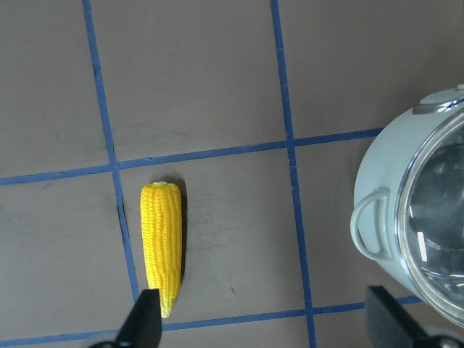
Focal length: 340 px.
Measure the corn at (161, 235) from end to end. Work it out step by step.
Actual span ~ 18.4 cm
Edge pixels: (159, 183), (166, 317)
Span in pixels = sqrt((166 - 159)**2 + (317 - 183)**2) = 134 px
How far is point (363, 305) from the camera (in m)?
0.470
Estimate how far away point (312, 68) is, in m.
0.436
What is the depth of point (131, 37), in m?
0.437
